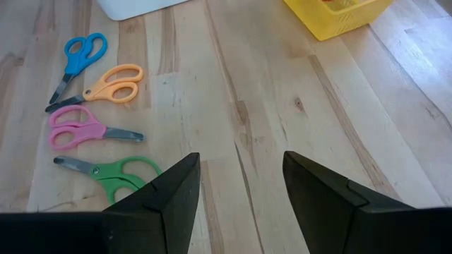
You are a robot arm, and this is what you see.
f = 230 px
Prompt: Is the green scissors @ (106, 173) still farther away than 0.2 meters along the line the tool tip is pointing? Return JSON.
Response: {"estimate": false}

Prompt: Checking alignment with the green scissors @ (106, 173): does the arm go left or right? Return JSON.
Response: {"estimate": "left"}

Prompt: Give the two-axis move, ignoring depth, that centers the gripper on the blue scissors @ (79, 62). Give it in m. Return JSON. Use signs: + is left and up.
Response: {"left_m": 0.208, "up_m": 0.027}

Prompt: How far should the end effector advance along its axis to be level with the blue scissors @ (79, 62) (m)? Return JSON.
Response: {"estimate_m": 0.223}

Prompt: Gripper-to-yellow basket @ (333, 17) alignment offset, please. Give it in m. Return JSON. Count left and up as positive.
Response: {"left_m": -0.116, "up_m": 0.080}

